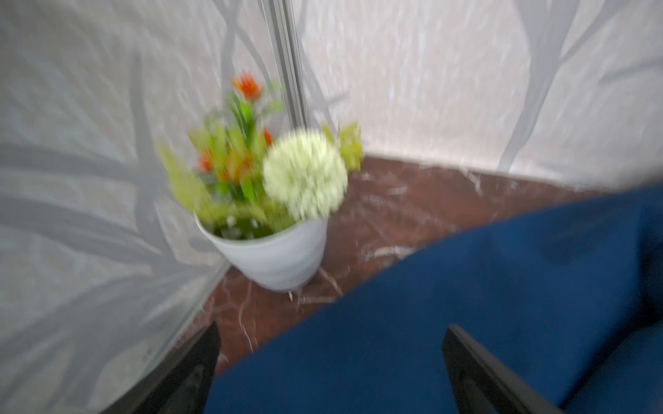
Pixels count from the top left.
The white flower pot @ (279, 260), relative to the gripper: left side or right side?
Answer:
left
What is the forward (approach-axis) distance from the jaw tips to the white flower pot, in cm?
Answer:
approx. 10.9cm
